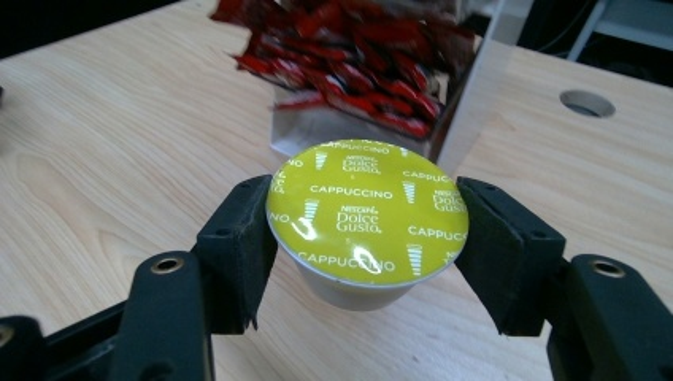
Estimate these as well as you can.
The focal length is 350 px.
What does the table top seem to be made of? Wood or wood-effect laminate.
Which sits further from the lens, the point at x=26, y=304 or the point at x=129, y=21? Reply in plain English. Comparing how far the point at x=129, y=21 and the point at x=26, y=304 are from the camera, the farther is the point at x=129, y=21.
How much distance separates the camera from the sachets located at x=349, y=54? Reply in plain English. From the look of it, the sachets located at x=349, y=54 are 0.179 m from the camera.
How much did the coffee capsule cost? Can't tell from the photo.
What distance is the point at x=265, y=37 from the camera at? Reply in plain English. The distance between the lens and the point at x=265, y=37 is 0.202 m.
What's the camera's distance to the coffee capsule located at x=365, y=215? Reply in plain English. The camera's distance to the coffee capsule located at x=365, y=215 comes out to 0.079 m.
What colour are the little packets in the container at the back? The packets are mostly red.
